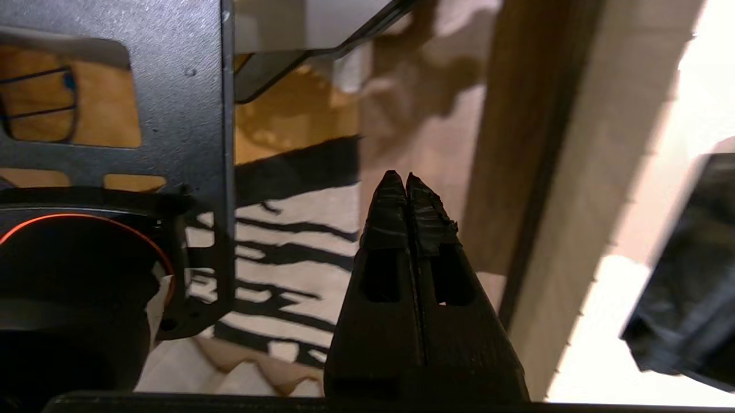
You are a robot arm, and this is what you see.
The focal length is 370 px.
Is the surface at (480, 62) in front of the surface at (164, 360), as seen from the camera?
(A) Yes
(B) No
(A)
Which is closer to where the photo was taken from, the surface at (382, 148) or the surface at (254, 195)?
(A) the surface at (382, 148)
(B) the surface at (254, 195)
(A)
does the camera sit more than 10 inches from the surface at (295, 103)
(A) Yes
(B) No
(A)
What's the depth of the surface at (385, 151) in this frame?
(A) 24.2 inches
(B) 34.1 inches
(A)
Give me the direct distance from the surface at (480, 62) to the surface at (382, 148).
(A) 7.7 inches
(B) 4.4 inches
(A)
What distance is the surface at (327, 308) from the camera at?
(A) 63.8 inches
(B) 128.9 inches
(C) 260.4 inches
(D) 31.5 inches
(D)
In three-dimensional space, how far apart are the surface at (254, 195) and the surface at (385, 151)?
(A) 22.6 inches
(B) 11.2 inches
(B)
